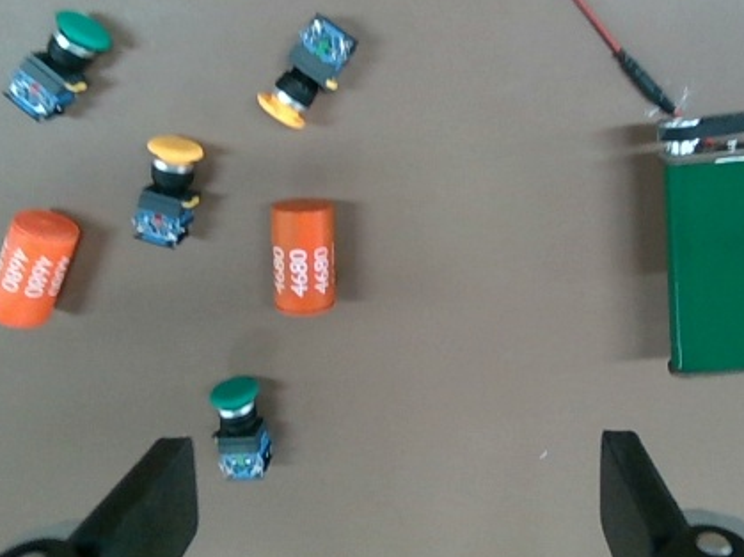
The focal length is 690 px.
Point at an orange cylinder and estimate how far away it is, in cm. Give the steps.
Location: (39, 243)
Edge pixels: (10, 325), (51, 212)
Apparent span = sqrt((51 - 10)**2 + (325 - 212)**2) = 120 px
True span ~ 9.0 cm
Depth = focal length * true span / apparent span = 690 * 9.0 / 120 = 51.8 cm
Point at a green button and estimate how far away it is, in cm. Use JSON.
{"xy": [79, 27], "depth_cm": 48.4}
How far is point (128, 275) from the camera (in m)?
0.553
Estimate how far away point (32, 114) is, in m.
0.497
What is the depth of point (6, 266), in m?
0.507
